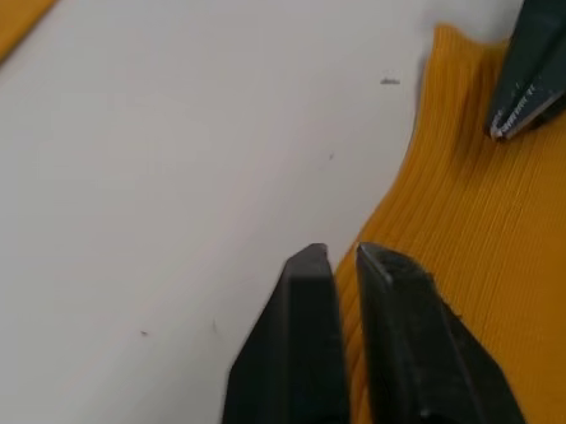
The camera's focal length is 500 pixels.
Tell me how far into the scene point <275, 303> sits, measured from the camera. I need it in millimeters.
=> 79
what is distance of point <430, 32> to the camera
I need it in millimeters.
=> 203
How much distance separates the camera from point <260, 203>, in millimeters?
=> 151
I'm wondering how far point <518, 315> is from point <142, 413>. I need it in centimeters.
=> 9.1
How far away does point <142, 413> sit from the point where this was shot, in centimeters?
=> 11.4
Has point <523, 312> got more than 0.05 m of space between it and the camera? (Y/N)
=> Y
